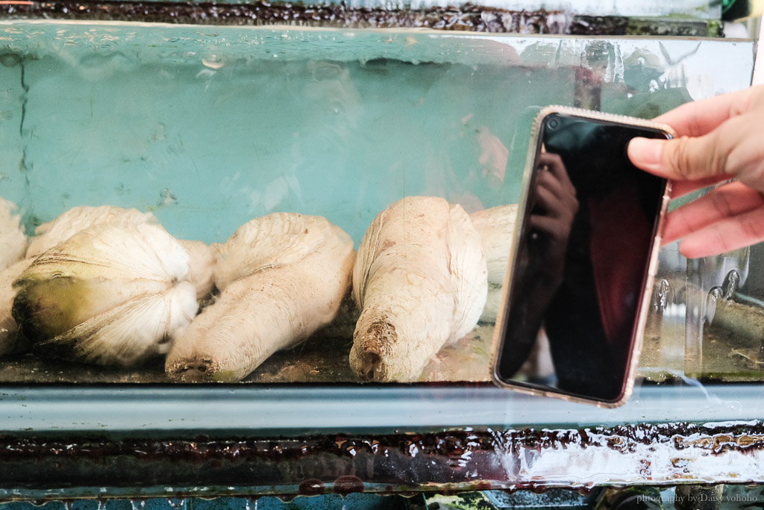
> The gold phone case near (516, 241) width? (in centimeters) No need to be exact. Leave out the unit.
8
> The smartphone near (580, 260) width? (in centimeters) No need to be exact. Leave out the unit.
8
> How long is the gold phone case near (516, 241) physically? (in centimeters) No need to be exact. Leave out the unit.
15
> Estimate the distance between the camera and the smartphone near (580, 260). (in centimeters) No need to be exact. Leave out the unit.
36
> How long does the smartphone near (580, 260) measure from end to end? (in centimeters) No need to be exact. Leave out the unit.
15
